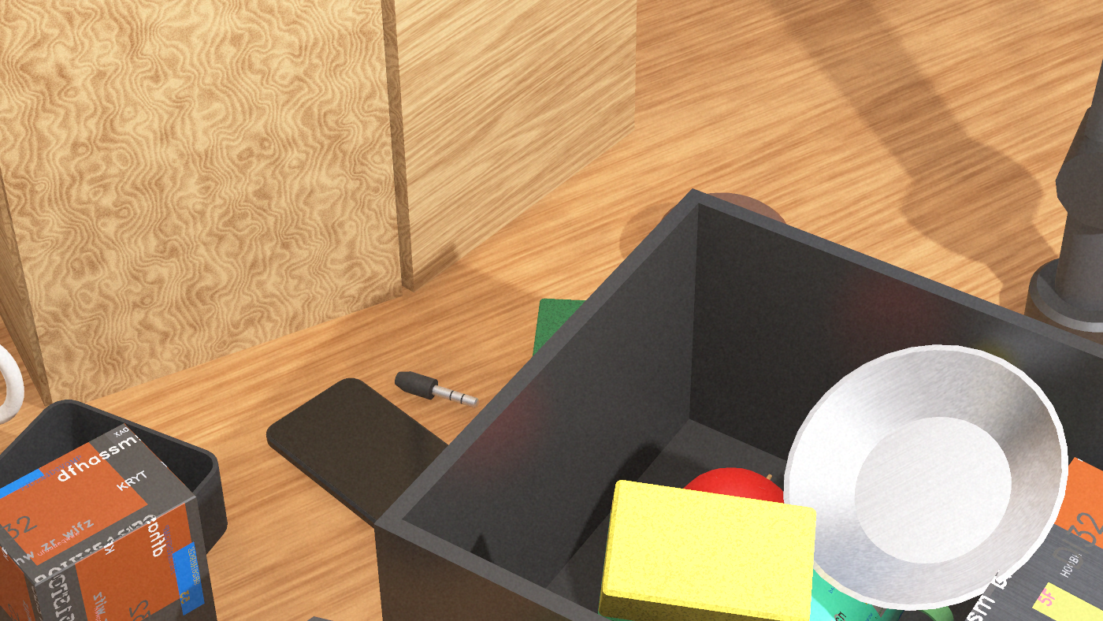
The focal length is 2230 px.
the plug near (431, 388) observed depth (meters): 1.35
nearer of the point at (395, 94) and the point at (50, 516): point at (50, 516)
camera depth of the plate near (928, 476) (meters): 1.11
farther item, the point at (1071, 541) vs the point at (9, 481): point at (9, 481)
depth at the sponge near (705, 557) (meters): 1.05
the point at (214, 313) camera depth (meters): 1.37
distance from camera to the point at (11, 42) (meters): 1.18
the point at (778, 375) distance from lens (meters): 1.28
